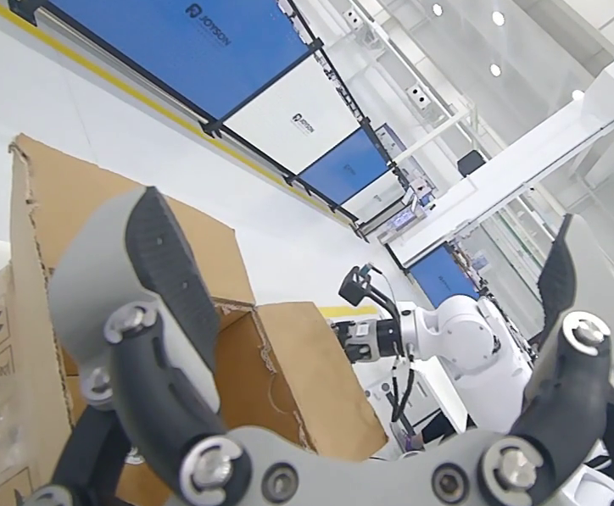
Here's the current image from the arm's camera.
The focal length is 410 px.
The distance from the camera to point (x=169, y=15) is 2.20 metres.
The distance of point (x=446, y=256) from point (x=95, y=34) is about 6.63 metres.
Point (x=446, y=256) has a depth from the camera of 7.45 metres.
Point (x=170, y=69) is more remote from the camera than point (x=95, y=34) by 0.39 metres.
The distance between the lens and point (x=59, y=52) is 2.00 metres.
The distance between the camera and point (x=533, y=164) comes out to 6.34 metres.
Point (x=37, y=81) has a depth from the camera of 1.73 metres.
